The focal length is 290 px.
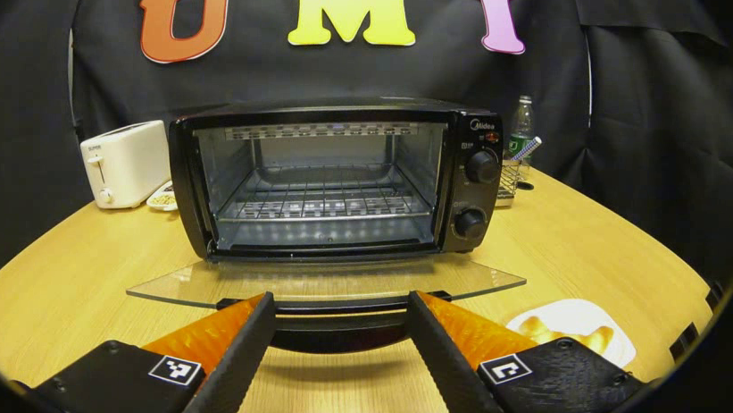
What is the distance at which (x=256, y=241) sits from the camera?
29.1 cm

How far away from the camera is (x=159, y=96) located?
1.794 feet

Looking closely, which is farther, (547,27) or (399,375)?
(547,27)

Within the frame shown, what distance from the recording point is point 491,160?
250mm

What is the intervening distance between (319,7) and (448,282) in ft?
2.37

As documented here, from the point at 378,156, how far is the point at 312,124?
242mm

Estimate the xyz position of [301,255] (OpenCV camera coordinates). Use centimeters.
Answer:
(-6.7, 5.8, 28.7)

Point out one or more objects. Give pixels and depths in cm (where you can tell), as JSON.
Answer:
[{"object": "dark handle", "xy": [337, 326], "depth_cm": 14.3}, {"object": "white toaster", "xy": [125, 163], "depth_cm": 35.8}, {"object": "black electric oven", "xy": [335, 179], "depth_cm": 43.4}, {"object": "white plate", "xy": [574, 329]}, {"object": "bottle", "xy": [522, 130], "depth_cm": 52.1}]

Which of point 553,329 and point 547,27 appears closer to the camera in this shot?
point 553,329

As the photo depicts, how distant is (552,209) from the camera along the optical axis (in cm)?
42.7

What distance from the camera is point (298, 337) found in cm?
13.7

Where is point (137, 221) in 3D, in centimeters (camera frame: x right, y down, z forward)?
(-37.1, 3.7, 35.5)

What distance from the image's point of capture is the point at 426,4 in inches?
22.47

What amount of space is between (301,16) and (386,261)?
2.172 feet

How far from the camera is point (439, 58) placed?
636mm

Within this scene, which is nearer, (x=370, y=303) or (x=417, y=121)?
(x=370, y=303)

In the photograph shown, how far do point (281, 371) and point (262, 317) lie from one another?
101 mm

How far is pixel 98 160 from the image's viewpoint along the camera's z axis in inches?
12.38
